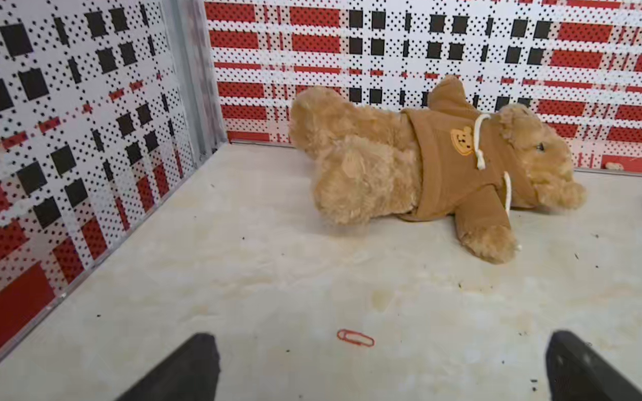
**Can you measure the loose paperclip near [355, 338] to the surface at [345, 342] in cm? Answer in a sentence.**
My estimate is 0.7 cm.

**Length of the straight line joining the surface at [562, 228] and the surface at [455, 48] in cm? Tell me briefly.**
Roughly 25.9 cm.

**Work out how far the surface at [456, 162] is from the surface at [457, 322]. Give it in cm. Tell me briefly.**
Estimated: 13.7 cm.

